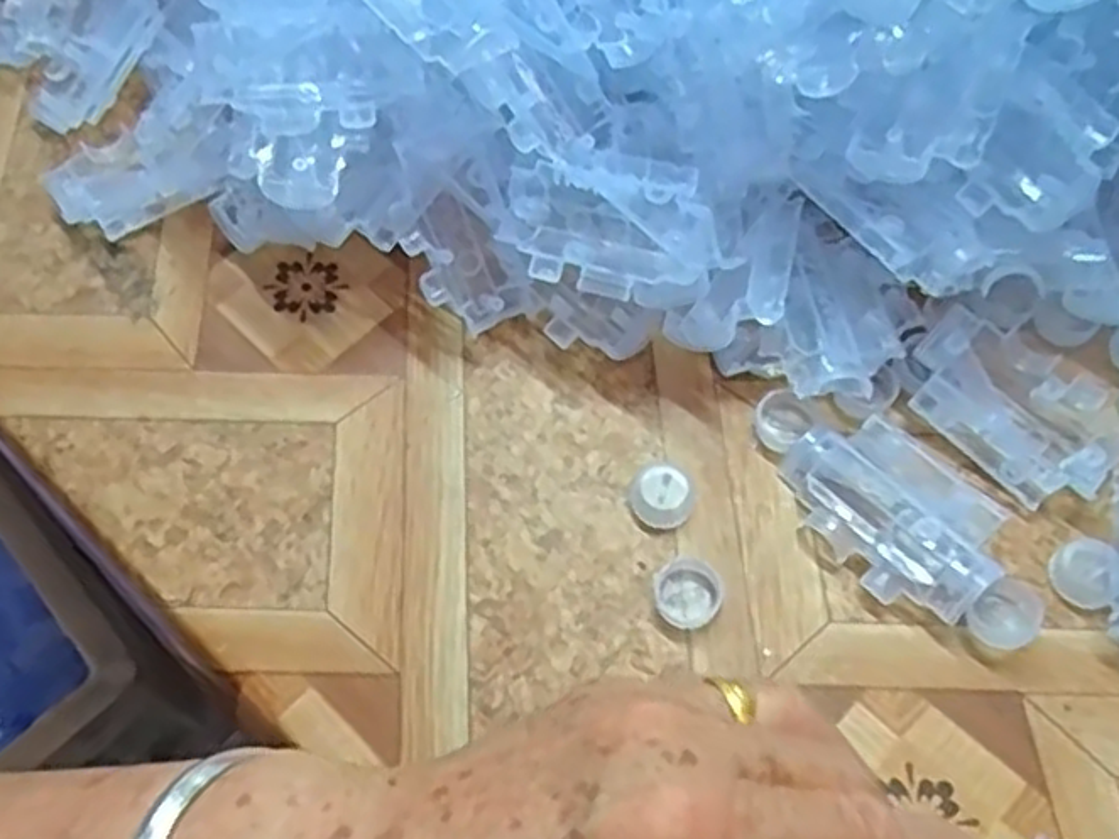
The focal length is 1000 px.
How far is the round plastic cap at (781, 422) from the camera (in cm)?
32.9
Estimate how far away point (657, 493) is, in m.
0.313
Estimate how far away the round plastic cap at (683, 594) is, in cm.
30.3
